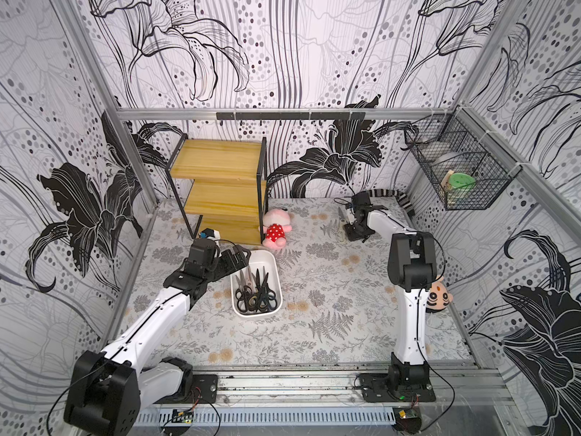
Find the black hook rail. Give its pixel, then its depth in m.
(219, 115), 0.927 m
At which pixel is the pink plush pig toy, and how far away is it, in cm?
(276, 221), 107.2 cm
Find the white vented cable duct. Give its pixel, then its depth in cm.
(157, 417), 71.7 cm
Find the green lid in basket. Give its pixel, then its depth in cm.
(456, 180), 80.9 cm
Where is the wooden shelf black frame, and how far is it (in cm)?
(229, 177), 81.0 cm
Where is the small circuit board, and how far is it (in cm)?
(187, 417), 73.9 cm
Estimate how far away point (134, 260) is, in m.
1.086
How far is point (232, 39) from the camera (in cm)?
78.1
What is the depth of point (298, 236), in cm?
110.4
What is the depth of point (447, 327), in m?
0.858
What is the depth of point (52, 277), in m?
0.689
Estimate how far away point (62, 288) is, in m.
0.733
